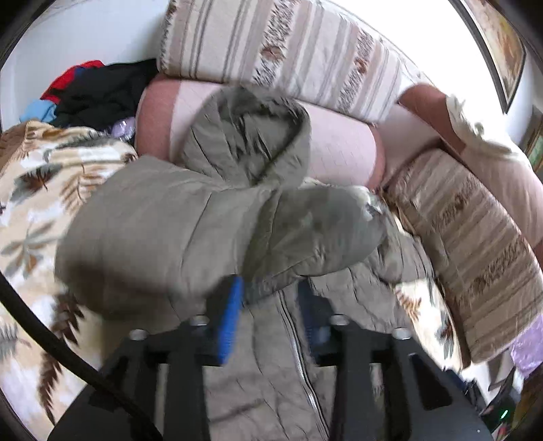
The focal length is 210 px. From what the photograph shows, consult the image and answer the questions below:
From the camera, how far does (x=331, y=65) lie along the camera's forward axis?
0.423 meters

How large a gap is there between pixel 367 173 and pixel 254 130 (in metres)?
0.405

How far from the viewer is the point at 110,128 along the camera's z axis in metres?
0.373

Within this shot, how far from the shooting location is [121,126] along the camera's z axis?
1.277 ft

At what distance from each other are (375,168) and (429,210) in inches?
9.65

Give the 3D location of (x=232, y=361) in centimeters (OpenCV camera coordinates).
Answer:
(-4.3, 15.8, 20.6)

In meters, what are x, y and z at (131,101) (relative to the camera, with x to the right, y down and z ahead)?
(-0.361, -0.330, 0.384)

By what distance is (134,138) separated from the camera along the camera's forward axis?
0.416 meters

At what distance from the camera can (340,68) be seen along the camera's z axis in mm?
432

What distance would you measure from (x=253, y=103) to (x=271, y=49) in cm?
18.9

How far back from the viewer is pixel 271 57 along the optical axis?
37.7cm

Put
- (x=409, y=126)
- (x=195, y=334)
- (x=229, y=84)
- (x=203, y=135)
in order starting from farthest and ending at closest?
(x=409, y=126) → (x=229, y=84) → (x=203, y=135) → (x=195, y=334)

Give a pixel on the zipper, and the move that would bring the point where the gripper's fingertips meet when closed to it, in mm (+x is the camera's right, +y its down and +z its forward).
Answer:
[299, 356], offset (39, 136, 107)

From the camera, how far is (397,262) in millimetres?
371

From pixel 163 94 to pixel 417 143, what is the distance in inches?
33.58

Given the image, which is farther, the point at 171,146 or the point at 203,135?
the point at 171,146

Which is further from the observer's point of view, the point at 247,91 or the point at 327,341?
the point at 247,91

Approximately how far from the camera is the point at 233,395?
0.579 ft
